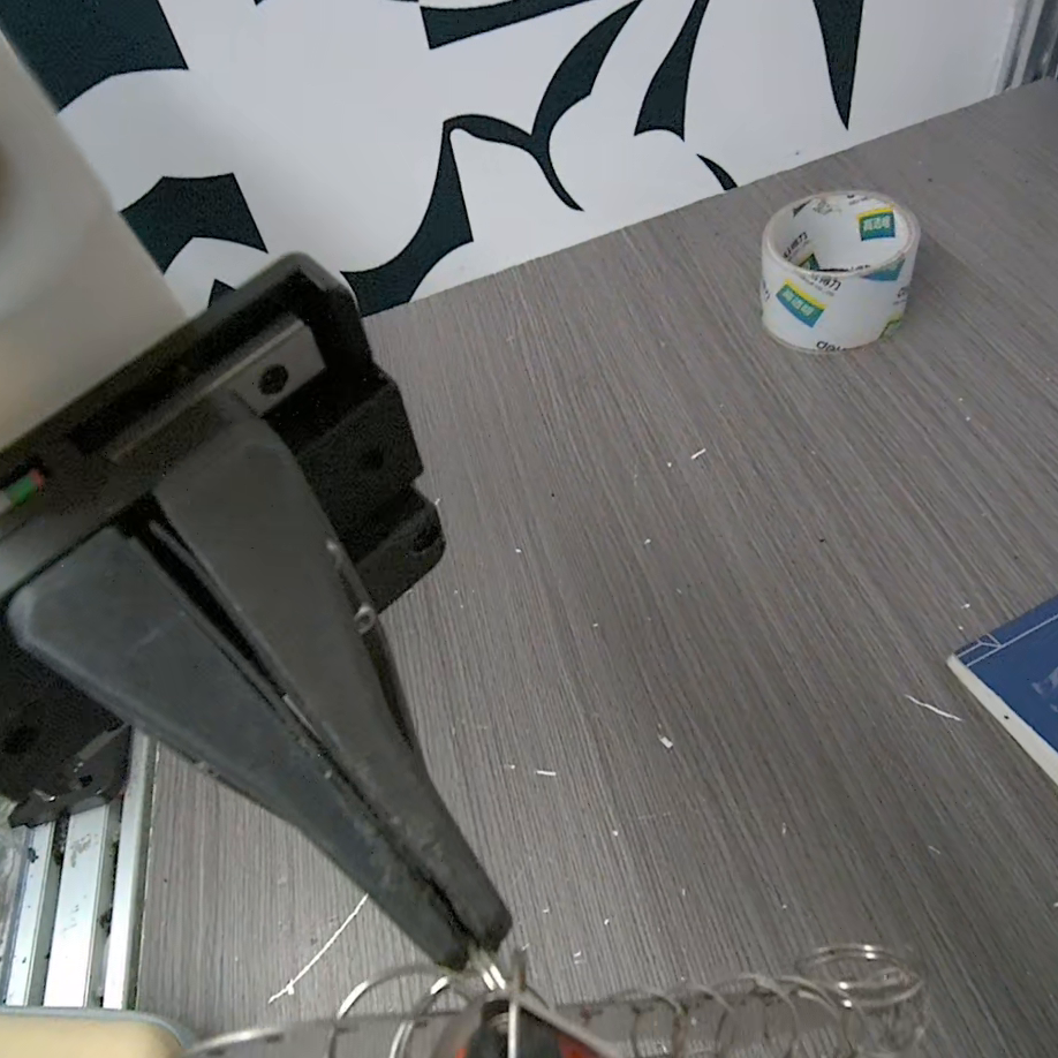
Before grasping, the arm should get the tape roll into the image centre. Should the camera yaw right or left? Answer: right
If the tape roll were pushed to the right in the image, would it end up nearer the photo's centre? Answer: no
